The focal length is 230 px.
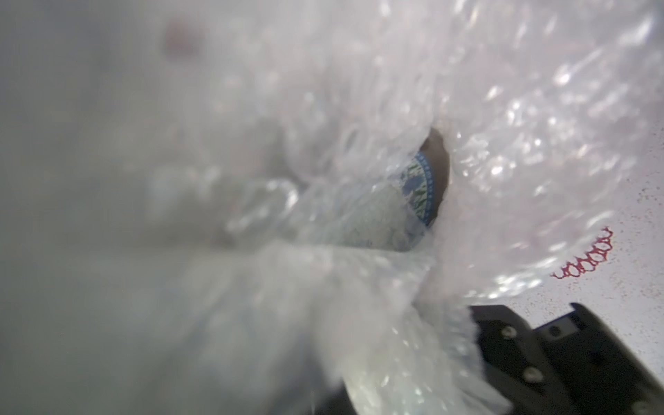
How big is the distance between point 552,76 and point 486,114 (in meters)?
0.023

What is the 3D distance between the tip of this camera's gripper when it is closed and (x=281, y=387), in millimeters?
28

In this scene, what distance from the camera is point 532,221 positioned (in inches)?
3.80

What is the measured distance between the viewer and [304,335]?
79mm

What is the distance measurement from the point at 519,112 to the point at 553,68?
1.6 centimetres

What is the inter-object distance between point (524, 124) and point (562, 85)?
1.7cm

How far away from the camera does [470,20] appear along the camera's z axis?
70 millimetres

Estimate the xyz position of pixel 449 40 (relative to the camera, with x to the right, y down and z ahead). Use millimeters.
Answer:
(40, -48, 72)

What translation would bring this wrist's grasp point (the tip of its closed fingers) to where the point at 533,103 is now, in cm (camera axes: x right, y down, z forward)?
(7.7, -8.5, -1.1)

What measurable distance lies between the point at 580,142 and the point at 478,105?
0.124 ft

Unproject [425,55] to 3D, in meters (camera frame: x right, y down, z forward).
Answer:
(0.033, -0.045, 0.074)

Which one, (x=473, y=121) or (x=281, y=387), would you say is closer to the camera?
(x=281, y=387)

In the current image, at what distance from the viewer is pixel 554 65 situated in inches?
3.16

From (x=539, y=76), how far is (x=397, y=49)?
5.5 centimetres

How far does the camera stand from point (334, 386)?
2.57 inches

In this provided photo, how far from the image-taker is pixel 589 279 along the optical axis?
1.716 feet

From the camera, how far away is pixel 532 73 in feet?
0.262

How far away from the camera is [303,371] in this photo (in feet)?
0.228

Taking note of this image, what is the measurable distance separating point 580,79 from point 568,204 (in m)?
0.042

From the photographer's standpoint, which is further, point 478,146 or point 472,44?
point 478,146

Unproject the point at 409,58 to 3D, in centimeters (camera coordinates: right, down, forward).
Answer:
(2.7, -4.2, 7.2)

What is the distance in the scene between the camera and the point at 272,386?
0.226 feet
